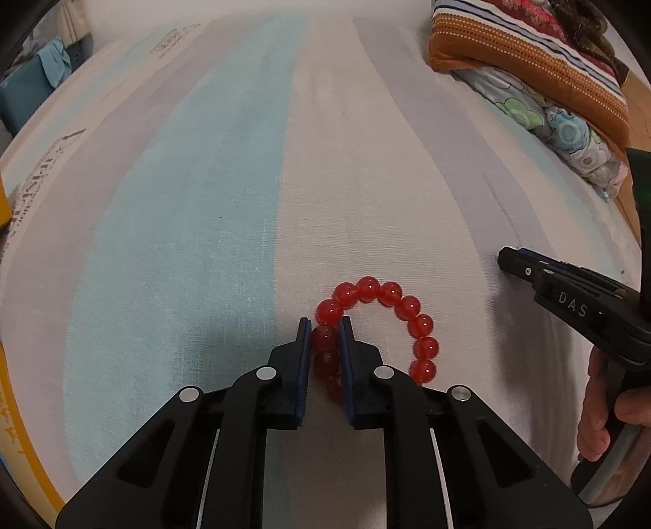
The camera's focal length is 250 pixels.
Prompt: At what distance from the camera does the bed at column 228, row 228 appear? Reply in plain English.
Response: The bed at column 228, row 228 is at a depth of 5.8 inches.

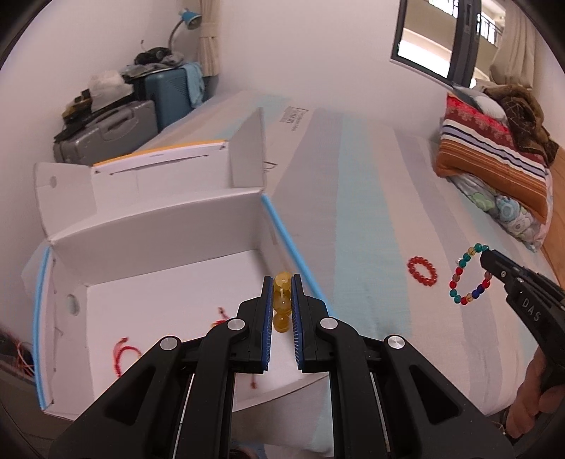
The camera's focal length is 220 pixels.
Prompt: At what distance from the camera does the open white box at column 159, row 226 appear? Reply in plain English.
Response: The open white box at column 159, row 226 is at a depth of 10.0 inches.

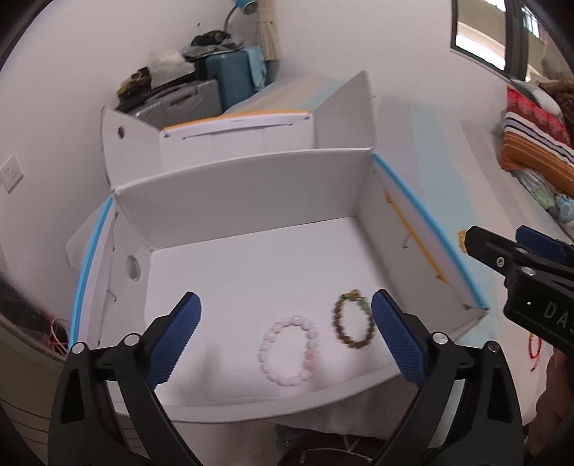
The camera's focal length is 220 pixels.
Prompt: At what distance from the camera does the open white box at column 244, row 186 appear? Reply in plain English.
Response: The open white box at column 244, row 186 is at a depth of 10.0 inches.

